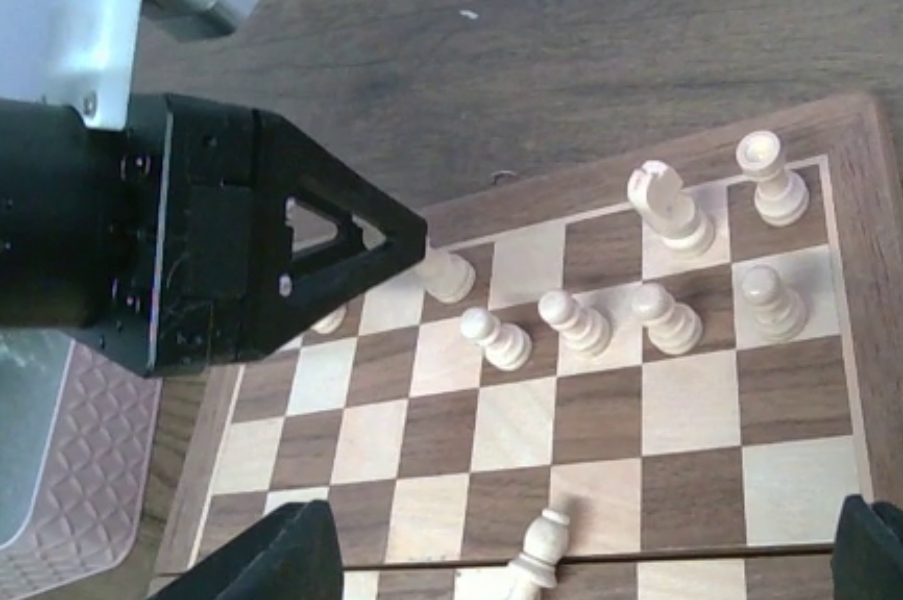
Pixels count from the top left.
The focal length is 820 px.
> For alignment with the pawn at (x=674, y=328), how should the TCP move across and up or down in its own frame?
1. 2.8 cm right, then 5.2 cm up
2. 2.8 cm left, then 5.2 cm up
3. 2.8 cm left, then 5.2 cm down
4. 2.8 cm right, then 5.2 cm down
4. 2.8 cm right, then 5.2 cm down
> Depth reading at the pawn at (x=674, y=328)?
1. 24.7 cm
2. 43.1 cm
1. 24.7 cm
